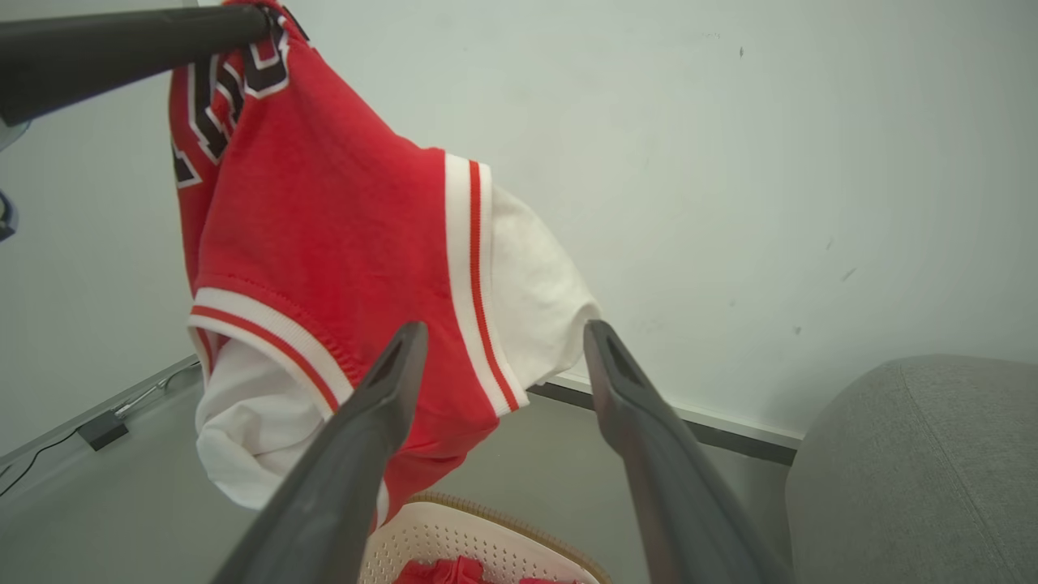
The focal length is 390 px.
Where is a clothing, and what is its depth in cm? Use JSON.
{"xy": [358, 234], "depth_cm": 16.0}
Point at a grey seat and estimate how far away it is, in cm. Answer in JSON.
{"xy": [913, 483], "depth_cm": 28.2}
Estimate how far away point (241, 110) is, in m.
0.143
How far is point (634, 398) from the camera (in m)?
0.084
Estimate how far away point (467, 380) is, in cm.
16.7
